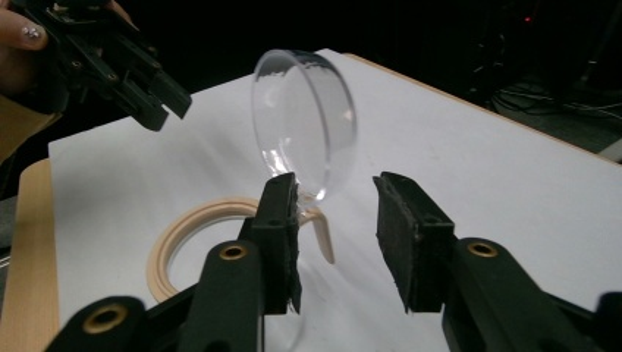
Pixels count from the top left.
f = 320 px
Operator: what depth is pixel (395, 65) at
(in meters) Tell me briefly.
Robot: It's 1.405 m away.
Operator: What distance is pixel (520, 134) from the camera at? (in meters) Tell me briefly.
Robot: 0.379 m, roughly.
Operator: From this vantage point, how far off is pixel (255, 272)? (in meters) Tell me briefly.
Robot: Roughly 0.063 m from the viewpoint.
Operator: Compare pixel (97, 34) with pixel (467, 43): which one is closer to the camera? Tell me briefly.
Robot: Pixel (97, 34) is nearer.
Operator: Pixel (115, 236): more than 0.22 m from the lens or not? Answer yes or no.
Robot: Yes.
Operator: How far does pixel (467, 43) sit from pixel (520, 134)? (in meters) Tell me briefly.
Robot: About 1.340 m, straight-line.
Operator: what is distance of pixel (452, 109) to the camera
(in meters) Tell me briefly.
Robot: About 0.430 m.
